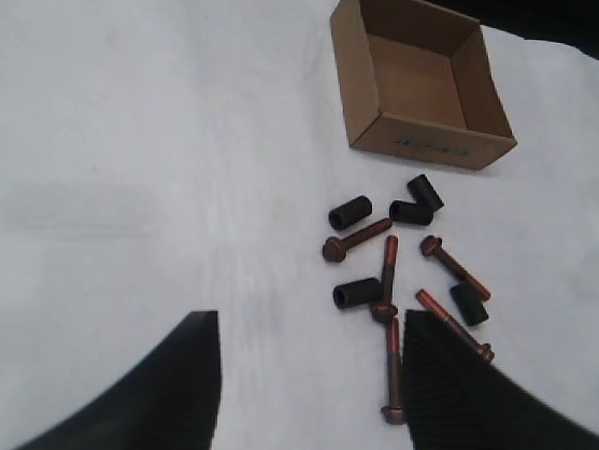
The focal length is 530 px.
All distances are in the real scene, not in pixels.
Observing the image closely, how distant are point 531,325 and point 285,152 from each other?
0.26 meters

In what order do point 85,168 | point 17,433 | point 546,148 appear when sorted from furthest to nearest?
1. point 546,148
2. point 85,168
3. point 17,433

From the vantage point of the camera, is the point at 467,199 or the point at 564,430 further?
the point at 467,199

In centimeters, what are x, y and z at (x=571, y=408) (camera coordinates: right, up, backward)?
(22.3, -15.0, -44.2)

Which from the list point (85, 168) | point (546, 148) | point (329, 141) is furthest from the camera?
point (546, 148)

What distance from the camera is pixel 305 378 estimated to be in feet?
1.18

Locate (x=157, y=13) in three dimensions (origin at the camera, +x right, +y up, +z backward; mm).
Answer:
(-116, 172, -432)

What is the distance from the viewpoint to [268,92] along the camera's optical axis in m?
0.45

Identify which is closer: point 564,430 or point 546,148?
point 564,430

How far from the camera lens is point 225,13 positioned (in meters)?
0.46

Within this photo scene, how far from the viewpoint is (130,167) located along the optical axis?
1.206 feet

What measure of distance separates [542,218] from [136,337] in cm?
39.6

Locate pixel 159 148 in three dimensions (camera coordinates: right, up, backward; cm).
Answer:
(-10.1, 5.6, -38.3)

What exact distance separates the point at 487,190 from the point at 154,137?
0.31 metres

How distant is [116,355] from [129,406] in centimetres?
25.5

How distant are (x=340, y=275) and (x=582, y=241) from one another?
0.916ft

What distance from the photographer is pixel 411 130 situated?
43.5 centimetres

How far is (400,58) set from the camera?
52.7cm

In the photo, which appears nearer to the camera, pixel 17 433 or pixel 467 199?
pixel 17 433

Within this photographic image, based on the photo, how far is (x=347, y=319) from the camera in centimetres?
39.3

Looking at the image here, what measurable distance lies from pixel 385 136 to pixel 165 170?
182mm

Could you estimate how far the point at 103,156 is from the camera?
1.189 ft

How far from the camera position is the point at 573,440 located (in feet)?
0.23
